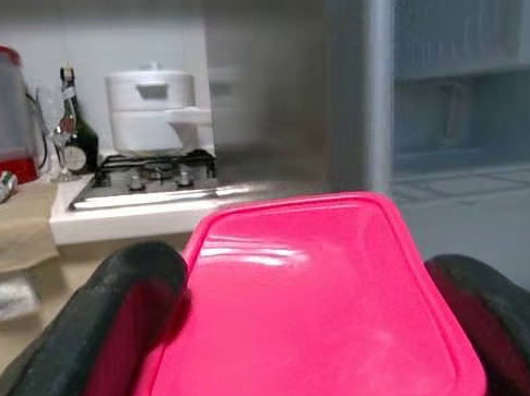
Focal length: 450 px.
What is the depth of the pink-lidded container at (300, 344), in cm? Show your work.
Physical size ≈ 5.4 cm
Edge pixels: (159, 344), (469, 344)
Size in the image = 469 - 159 = 310 px
Distance = focal length × physical size / size in the image = 450 × 5.4 / 310 = 7.8 cm
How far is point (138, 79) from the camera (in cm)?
84.5
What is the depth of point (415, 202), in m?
0.373
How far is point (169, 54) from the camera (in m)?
1.054
